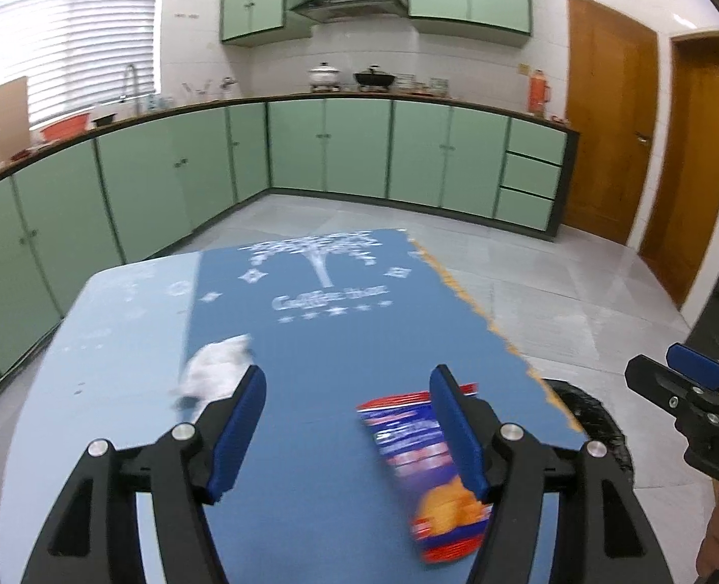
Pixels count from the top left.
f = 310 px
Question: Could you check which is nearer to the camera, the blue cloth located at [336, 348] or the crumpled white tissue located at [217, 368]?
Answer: The crumpled white tissue

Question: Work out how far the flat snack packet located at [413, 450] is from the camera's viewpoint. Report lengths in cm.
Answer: 17.8 centimetres

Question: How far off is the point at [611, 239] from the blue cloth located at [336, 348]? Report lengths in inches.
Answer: 113.9 inches

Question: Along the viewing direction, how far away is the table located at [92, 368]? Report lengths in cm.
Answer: 23.6 centimetres

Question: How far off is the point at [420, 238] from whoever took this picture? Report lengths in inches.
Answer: 67.8 inches

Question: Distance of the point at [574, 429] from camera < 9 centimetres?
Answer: No

